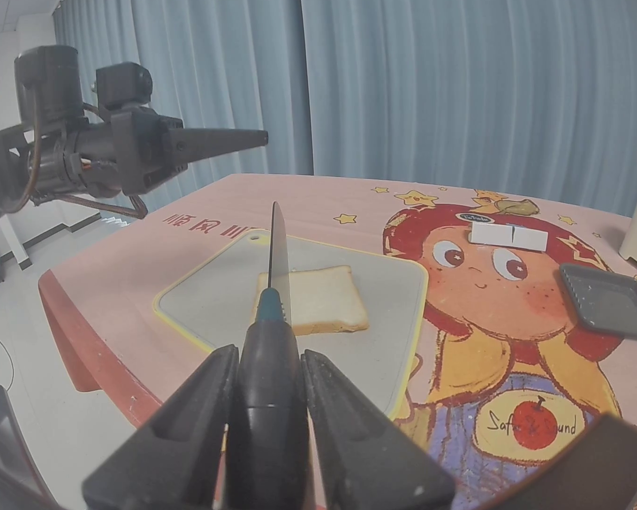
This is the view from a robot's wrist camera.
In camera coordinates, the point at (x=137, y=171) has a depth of 0.11 meters.
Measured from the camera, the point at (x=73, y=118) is 0.11 meters away.
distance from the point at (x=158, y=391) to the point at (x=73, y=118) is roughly 0.23 meters
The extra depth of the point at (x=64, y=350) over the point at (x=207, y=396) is 0.22 meters.
